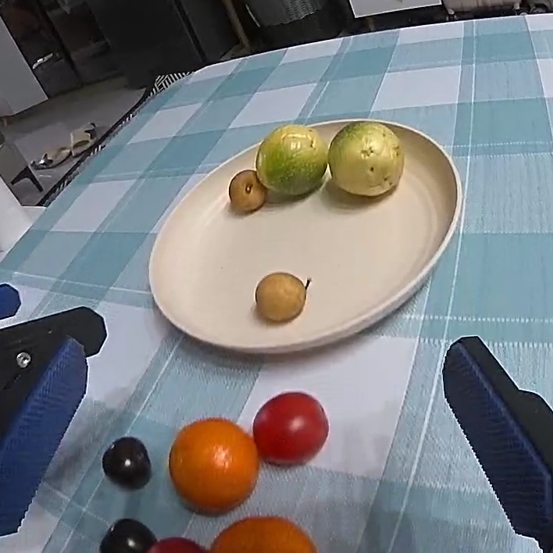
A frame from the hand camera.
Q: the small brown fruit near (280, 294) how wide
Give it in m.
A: 0.027 meters.
